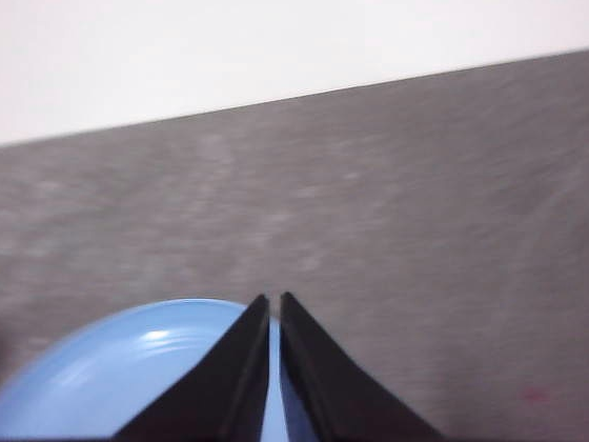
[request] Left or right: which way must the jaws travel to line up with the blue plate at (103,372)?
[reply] From what I can see, left.
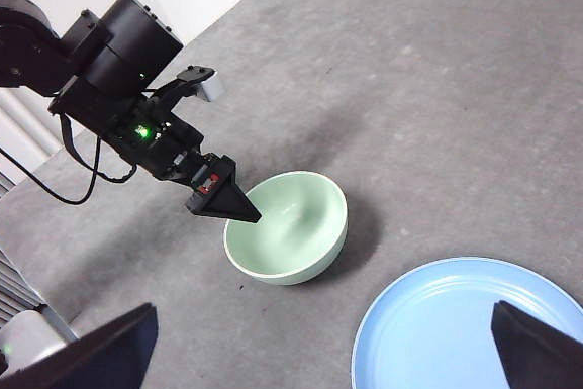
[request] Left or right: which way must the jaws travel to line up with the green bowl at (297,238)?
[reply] From what I can see, left.
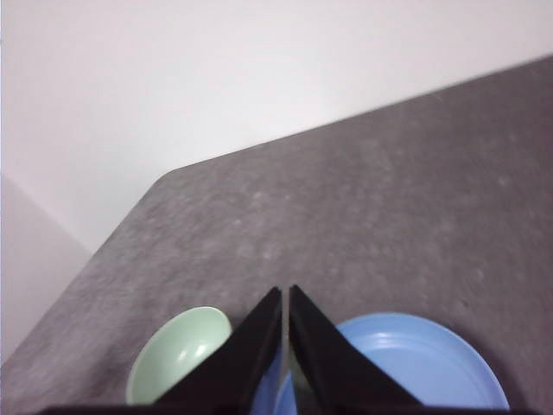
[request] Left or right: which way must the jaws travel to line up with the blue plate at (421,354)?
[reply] From what I can see, right.
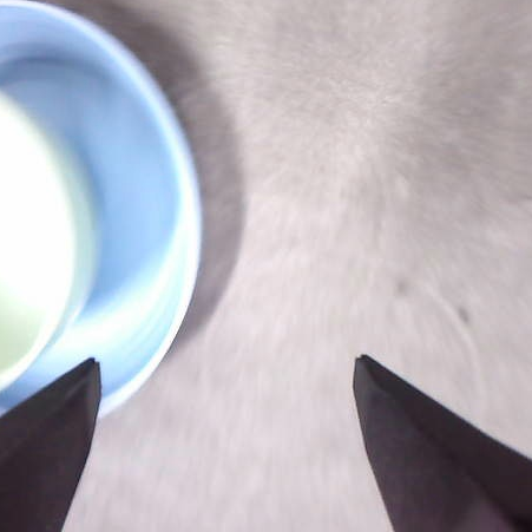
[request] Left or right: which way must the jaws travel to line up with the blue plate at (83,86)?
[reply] From what I can see, left.
